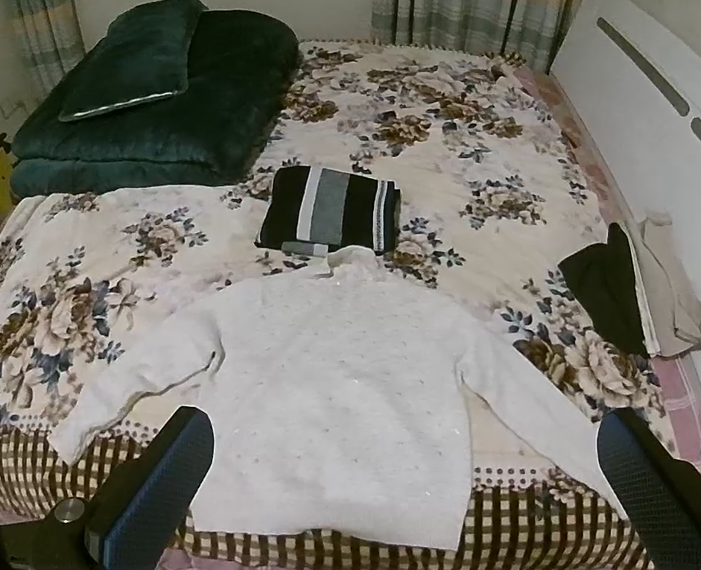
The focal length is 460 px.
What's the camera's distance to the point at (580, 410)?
about 74.8 cm
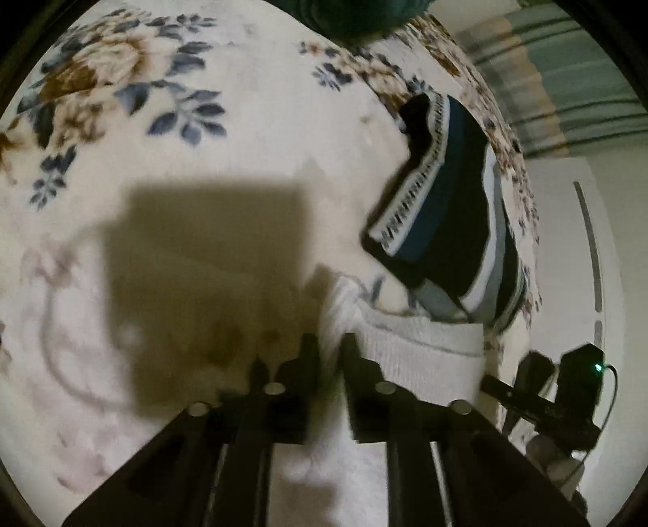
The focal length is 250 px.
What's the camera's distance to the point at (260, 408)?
about 6.5 cm
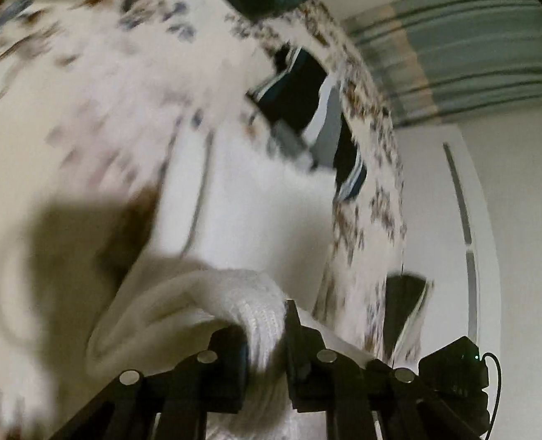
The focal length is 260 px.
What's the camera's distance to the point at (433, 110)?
about 132.9 cm
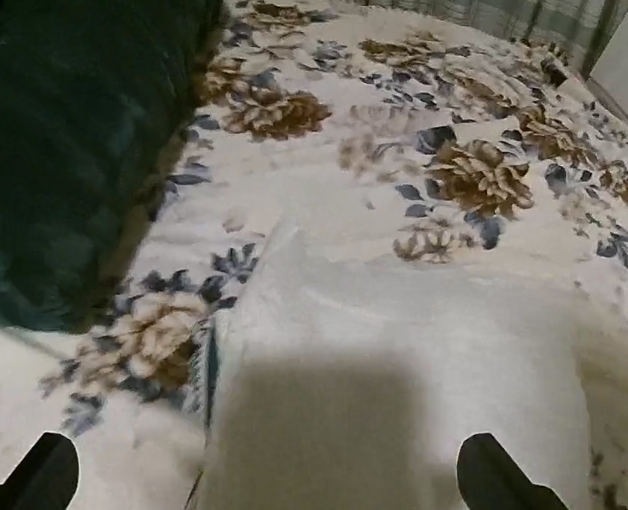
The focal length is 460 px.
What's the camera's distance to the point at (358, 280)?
about 30.6 cm
